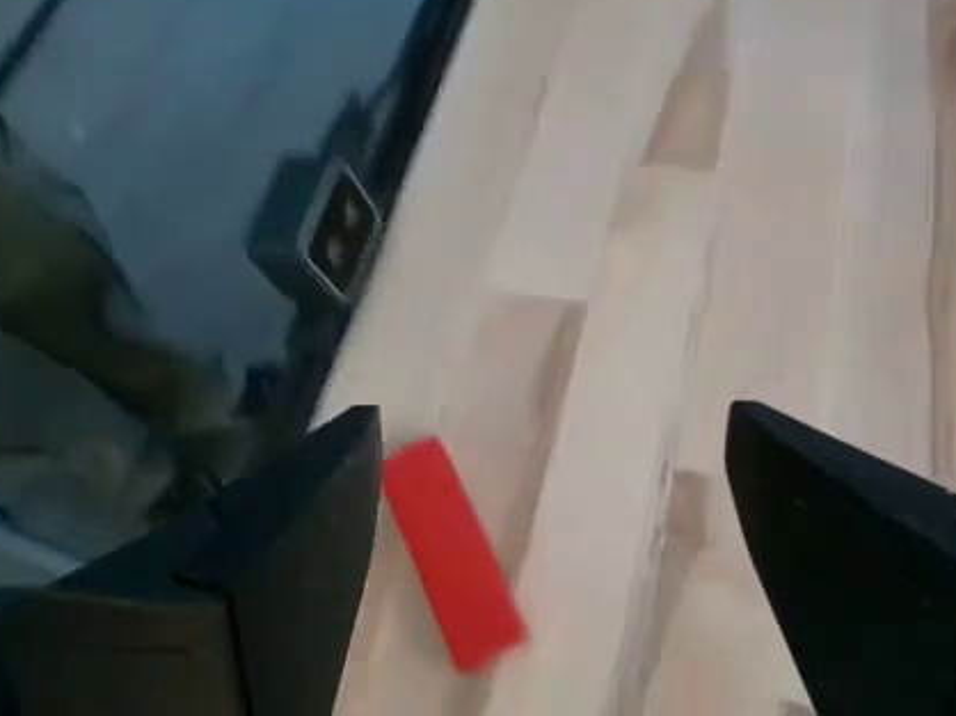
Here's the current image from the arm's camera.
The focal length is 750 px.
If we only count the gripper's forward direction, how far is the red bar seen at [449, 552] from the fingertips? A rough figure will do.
approx. 4 inches
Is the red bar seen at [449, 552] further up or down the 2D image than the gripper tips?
down
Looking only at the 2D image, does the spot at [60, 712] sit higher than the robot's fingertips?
no
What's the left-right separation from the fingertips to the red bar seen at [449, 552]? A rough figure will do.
left: 1 inch
